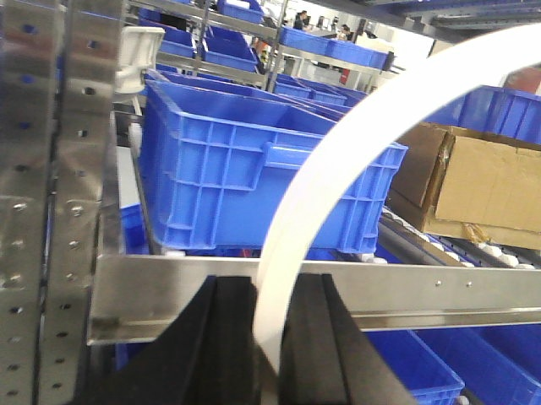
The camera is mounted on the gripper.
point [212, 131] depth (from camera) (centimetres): 48.5
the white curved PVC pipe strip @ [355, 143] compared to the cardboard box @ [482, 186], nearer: white curved PVC pipe strip
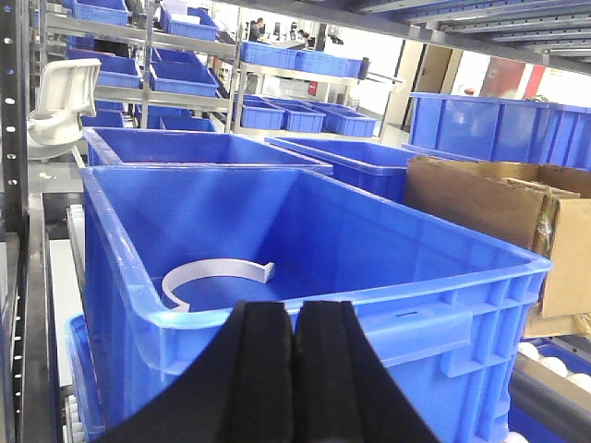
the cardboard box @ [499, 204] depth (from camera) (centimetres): 62.8
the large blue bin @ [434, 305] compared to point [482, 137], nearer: large blue bin @ [434, 305]
